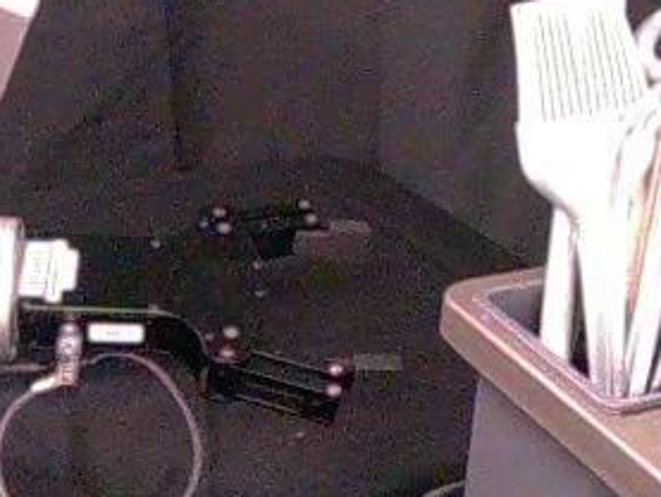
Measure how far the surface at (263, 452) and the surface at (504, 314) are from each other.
221 mm
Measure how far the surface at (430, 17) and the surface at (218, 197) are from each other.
248 mm
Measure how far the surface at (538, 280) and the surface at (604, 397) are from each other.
64 mm
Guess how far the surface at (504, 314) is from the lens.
281 mm
